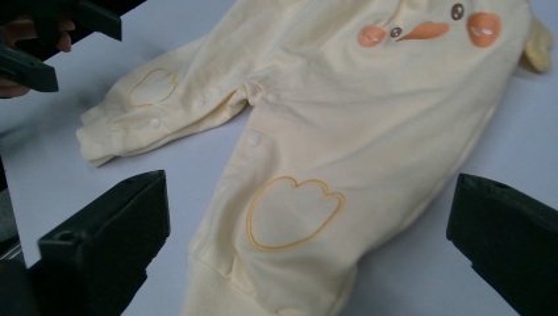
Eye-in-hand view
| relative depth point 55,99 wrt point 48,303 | 31.3cm |
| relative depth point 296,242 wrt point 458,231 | 7.0cm |
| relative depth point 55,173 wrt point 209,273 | 12.1cm |
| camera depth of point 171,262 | 19.3cm |
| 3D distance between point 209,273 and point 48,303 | 11.3cm |
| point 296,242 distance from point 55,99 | 39.0cm |
